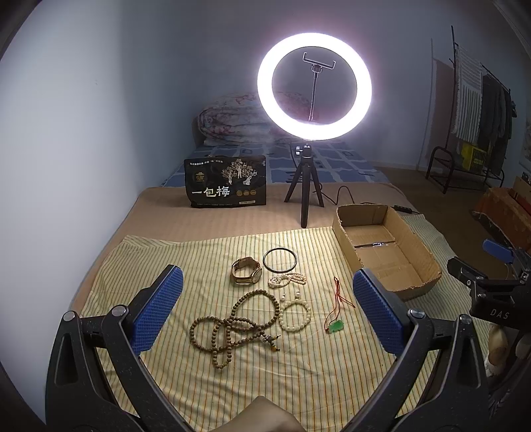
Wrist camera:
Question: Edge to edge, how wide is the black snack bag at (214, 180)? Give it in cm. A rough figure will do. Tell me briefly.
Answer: Around 14cm across.

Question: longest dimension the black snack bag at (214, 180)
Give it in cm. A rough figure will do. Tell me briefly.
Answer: Best guess, 23cm.

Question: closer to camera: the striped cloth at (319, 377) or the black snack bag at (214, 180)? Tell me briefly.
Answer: The striped cloth, by the look of it.

